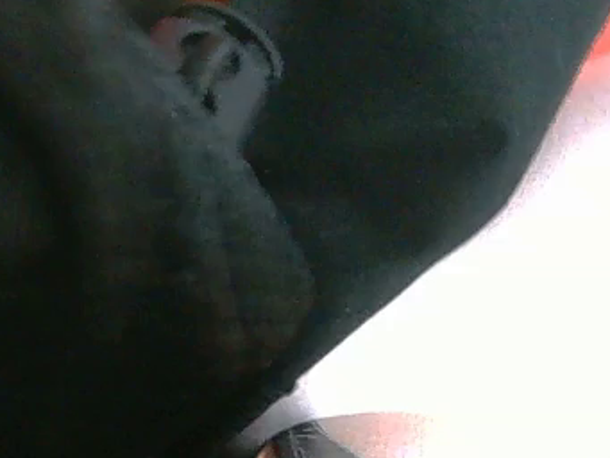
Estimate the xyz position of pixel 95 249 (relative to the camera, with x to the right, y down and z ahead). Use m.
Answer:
(-0.031, 0.003, 0.102)

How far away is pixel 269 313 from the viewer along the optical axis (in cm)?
11.7

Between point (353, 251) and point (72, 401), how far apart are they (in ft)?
0.189

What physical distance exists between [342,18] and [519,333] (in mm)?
76

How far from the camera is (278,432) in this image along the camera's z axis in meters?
0.119

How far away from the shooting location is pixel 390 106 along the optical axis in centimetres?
14.3

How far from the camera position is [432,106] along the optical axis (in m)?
0.143

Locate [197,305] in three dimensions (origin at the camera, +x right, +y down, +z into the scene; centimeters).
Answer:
(-1.7, 1.2, 11.1)

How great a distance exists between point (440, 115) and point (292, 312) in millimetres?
51

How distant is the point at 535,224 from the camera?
15.6 centimetres

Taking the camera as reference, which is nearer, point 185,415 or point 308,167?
point 185,415

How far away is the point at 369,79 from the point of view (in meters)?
0.143

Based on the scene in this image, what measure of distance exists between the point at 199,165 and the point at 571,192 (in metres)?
0.087

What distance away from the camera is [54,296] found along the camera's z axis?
99 millimetres

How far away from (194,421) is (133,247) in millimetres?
30

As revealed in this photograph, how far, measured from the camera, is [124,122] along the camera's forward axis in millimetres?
107

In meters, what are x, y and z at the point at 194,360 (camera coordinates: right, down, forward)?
(-0.018, 0.021, 0.109)

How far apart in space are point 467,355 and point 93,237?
0.086 metres

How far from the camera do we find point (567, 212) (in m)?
0.160

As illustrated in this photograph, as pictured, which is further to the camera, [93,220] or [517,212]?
[517,212]
